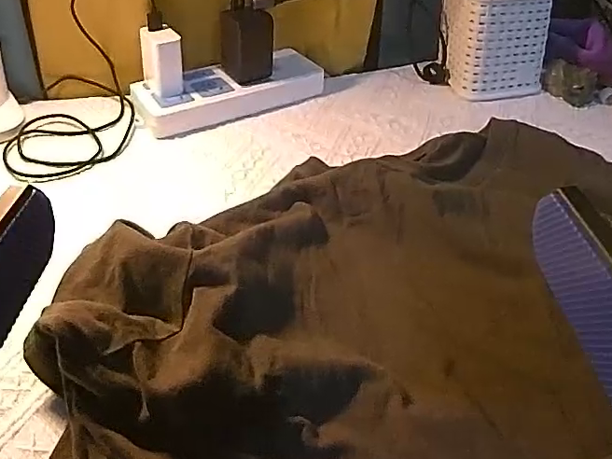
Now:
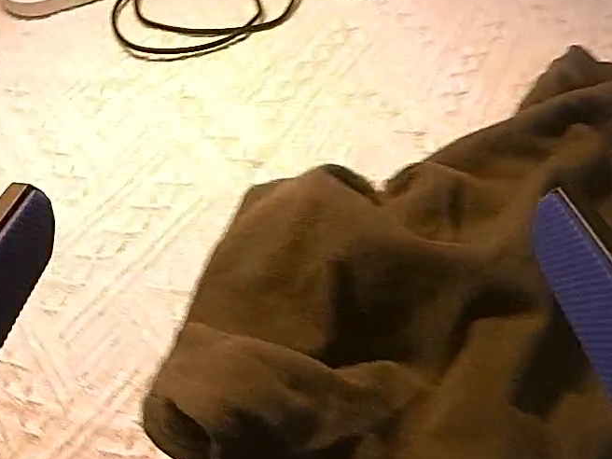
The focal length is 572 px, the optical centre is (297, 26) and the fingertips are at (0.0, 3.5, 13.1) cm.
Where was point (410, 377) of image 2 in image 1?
[166, 323]
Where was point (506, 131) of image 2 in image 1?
[246, 208]
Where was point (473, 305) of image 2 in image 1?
[191, 279]
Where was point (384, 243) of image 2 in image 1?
[146, 249]
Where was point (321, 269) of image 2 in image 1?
[115, 268]
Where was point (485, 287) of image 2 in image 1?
[197, 269]
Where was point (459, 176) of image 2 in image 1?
[203, 229]
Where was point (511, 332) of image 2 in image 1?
[215, 294]
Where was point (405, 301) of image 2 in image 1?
[159, 282]
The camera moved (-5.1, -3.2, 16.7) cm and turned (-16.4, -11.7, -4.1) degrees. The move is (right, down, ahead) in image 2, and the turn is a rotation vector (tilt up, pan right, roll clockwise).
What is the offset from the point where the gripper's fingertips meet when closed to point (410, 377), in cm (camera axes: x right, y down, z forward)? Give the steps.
Match in image 1: (166, 323)
Lens distortion: large, but it mostly cancels out here
Without the rotation = (166, 323) rotated by (16.4, 11.7, 4.1) degrees = (279, 128)
Shift in y = 128 - 377 = -249 px
Pixels from centre = 128 - 26 = 102 px
Depth = (focal length * move down - pixels from centre * move ahead) / shift = (572 * (-3.2) - 102 * 16.7) / (-249) = (-1830.4 - 1703.4) / (-249) = -3533.8 / (-249) = 14.2 cm
Right of the camera: about 3.3 cm
Down from the camera: about 10.3 cm
Offset = (right, down, depth) - fingertips = (3.3, 10.3, 14.2) - (0.0, 3.5, 13.1) = (3.3, 6.8, 1.1) cm
Between the fingers? no
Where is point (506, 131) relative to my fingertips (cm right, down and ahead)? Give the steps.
Match in image 1: (246, 208)
Lens distortion: too large to triangulate
Depth by eye: about 23.5 cm
Right of the camera: about 9.1 cm
Down from the camera: about 4.6 cm
Offset = (right, down, depth) - fingertips = (9.1, 4.6, 23.5) - (0.0, 3.5, 13.1) = (9.1, 1.1, 10.4) cm
Between the fingers? no
